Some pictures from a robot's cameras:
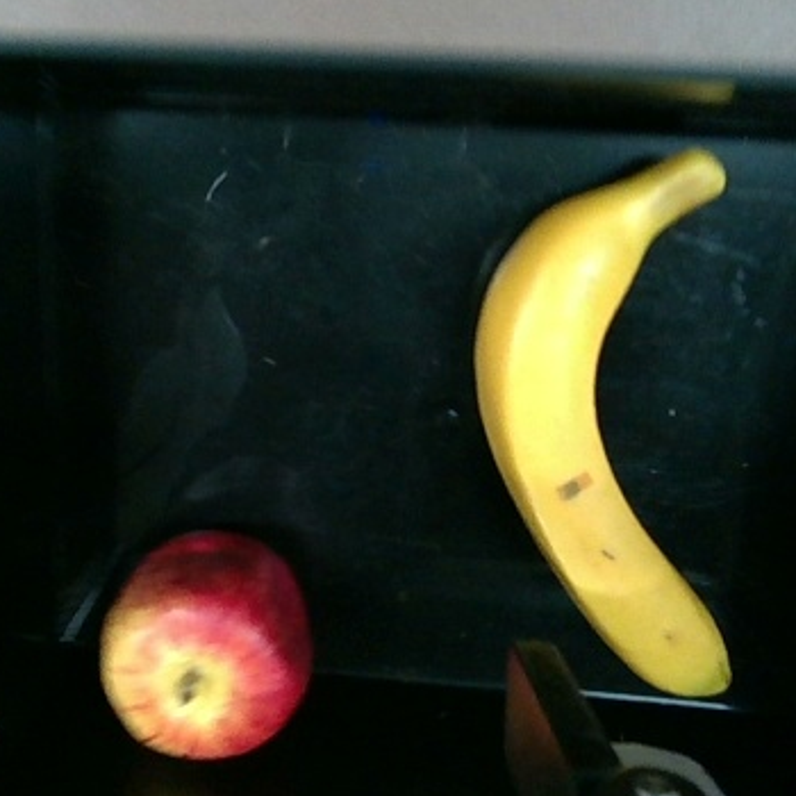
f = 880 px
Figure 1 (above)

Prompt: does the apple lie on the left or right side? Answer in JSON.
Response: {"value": "left"}

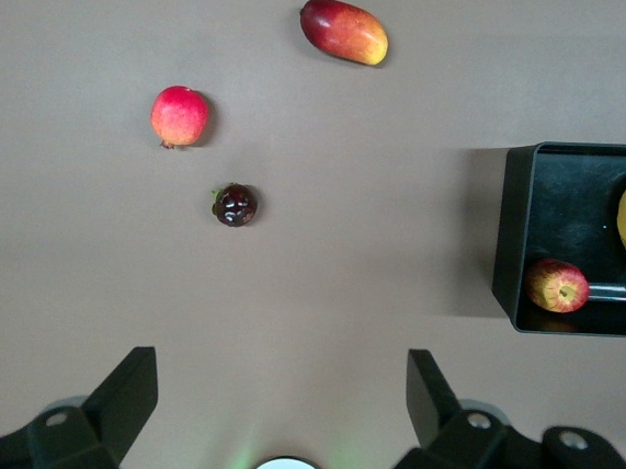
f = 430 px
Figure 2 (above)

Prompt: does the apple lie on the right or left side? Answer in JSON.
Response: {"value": "right"}

